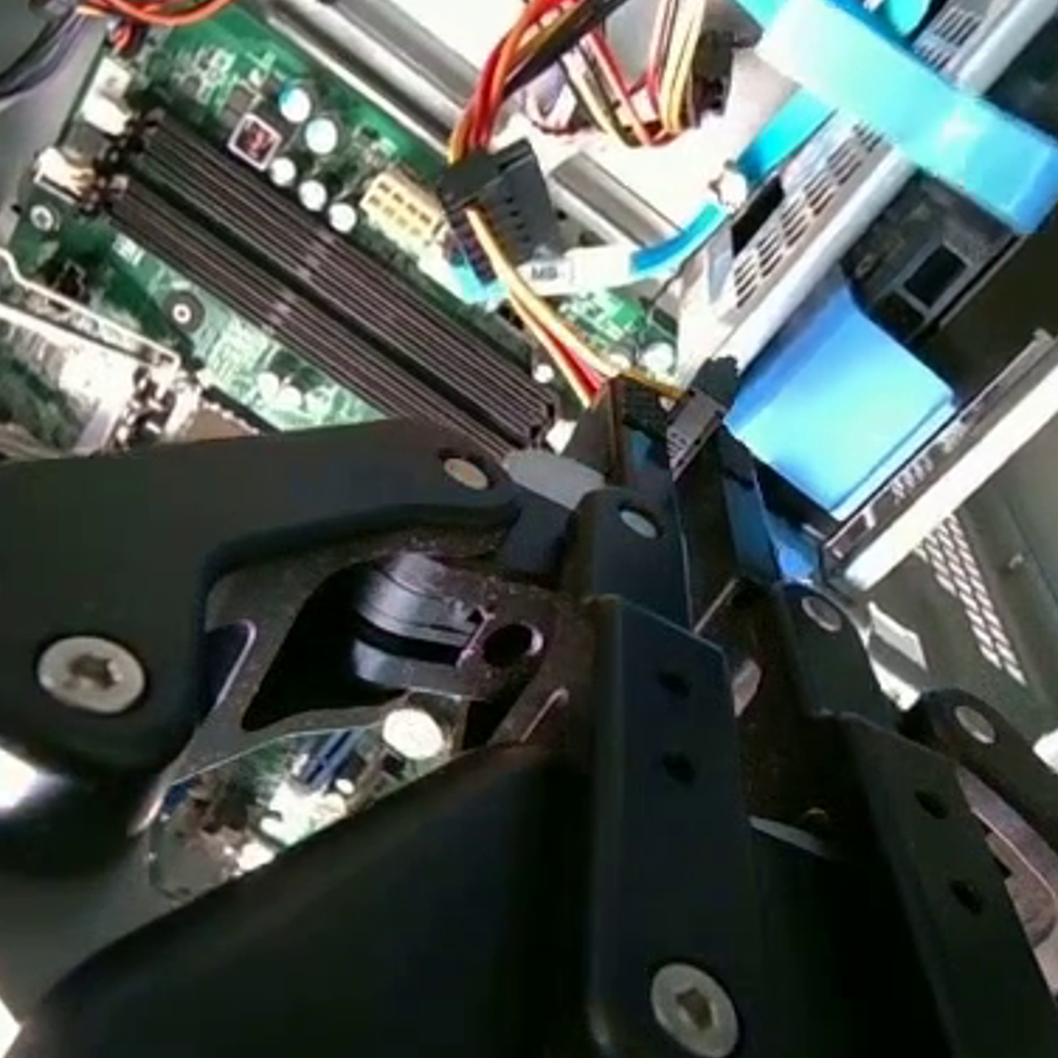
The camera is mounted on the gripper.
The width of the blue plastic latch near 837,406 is 1.0 in.
